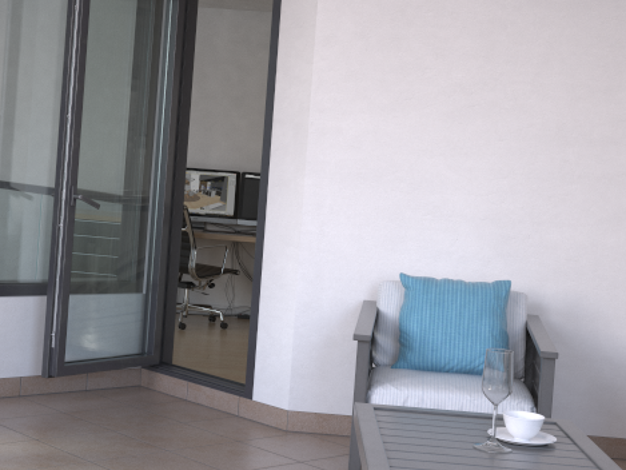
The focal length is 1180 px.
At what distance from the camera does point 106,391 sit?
6.19 metres

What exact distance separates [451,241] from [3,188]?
2.20 meters

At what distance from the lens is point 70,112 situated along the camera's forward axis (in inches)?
222

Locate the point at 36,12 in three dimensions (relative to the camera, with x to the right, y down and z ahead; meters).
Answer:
(-1.38, -1.11, 5.82)

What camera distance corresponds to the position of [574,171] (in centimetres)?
555

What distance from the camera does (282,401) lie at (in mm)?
5639

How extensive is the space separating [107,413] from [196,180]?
4.76 m

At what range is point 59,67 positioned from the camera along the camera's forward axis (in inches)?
234

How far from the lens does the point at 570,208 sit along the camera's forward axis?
5.56 meters

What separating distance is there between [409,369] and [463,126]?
1197 mm

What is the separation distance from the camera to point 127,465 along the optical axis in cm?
476

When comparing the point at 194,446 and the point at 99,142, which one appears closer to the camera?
the point at 194,446

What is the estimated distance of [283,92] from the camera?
566 centimetres

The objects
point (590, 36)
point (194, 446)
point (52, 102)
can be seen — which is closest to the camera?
point (194, 446)

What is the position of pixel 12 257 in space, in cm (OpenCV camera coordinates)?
(-150, 11, 586)

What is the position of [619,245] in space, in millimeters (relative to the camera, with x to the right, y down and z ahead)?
(1417, 43, 5572)

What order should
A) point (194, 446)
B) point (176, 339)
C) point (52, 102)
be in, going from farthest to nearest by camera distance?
point (176, 339)
point (52, 102)
point (194, 446)

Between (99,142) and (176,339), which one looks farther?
(176,339)

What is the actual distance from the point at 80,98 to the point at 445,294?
1.99 meters

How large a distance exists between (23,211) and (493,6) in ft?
8.22

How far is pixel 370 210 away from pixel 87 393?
180 centimetres

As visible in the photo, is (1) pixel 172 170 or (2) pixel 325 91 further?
(1) pixel 172 170

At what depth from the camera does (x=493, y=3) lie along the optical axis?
551 cm
